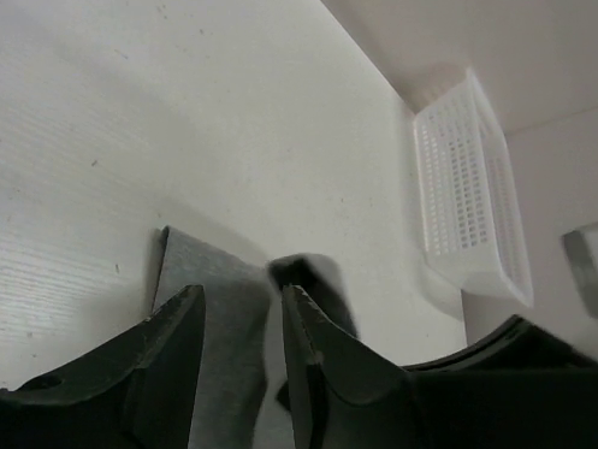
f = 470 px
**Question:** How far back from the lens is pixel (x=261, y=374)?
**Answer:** About 34.6cm.

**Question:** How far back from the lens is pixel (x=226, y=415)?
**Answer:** About 30.6cm.

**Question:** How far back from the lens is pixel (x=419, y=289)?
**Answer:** About 67.3cm.

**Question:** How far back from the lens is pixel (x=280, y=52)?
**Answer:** About 49.3cm.

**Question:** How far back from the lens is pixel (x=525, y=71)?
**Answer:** About 78.2cm.

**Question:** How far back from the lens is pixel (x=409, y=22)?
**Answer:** About 68.4cm.

